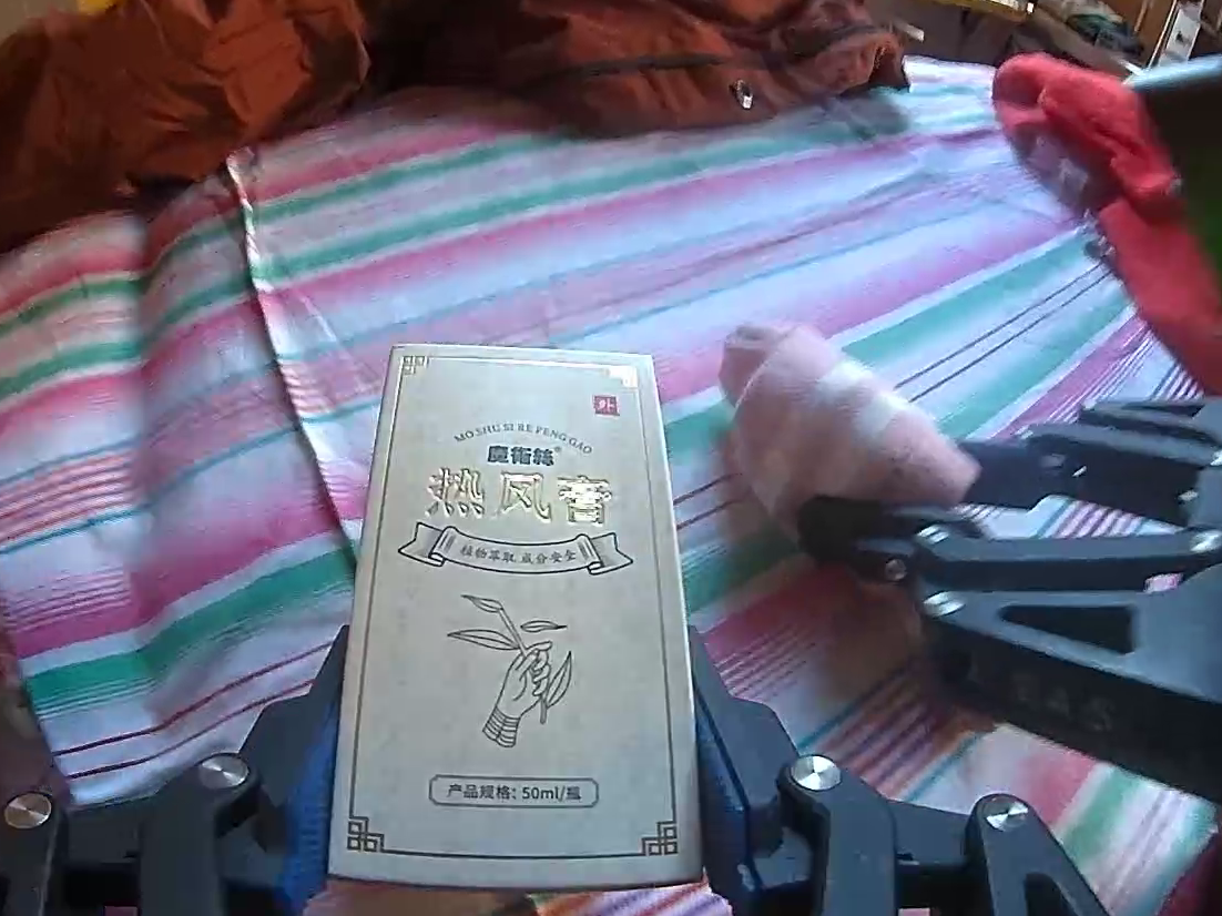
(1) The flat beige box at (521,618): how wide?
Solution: around 5.0 cm
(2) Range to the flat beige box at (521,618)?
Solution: around 10.0 cm
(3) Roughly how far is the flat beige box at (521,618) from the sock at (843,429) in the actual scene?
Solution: around 10.4 cm
